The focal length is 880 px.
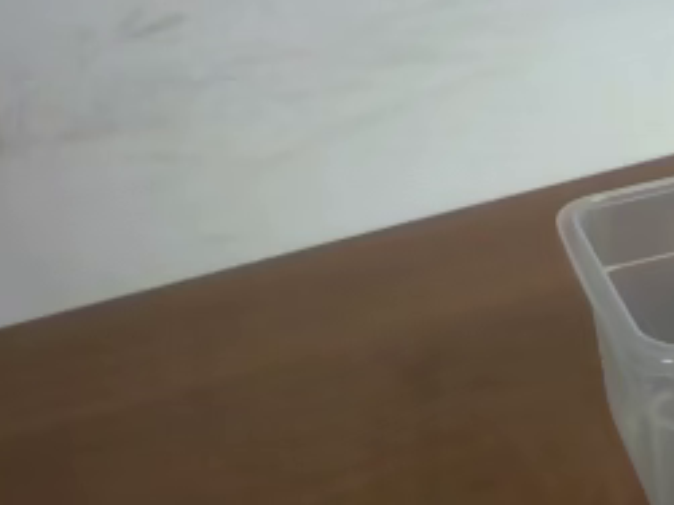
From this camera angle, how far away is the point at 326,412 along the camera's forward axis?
1.485 ft

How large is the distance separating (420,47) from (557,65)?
100 millimetres

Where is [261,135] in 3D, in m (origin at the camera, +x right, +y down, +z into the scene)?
(-0.048, -0.079, 0.620)

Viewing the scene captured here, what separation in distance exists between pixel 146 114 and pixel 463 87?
212mm

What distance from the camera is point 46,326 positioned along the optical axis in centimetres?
63.5

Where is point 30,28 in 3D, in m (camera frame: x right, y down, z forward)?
(-0.183, -0.136, 0.585)

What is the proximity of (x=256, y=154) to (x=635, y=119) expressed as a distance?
277 millimetres

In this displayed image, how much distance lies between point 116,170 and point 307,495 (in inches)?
12.09

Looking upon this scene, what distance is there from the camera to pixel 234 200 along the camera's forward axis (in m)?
0.635

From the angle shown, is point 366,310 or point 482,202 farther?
point 482,202

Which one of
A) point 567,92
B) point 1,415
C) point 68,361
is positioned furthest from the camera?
point 567,92

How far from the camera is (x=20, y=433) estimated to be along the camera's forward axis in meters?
0.517

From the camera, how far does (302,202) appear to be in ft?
2.098

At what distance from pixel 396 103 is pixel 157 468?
0.299m

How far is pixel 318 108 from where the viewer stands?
2.020 ft

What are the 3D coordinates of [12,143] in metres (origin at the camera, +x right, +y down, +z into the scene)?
(-0.203, -0.069, 0.610)

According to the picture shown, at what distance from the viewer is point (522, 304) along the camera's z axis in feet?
1.626

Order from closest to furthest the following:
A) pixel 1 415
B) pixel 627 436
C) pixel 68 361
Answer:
pixel 627 436, pixel 1 415, pixel 68 361

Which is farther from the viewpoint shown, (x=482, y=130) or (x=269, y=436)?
(x=482, y=130)

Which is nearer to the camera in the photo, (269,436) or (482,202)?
(269,436)

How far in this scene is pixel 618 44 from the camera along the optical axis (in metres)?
0.611

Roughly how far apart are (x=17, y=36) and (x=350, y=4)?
20.5 cm

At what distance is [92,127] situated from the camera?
610mm
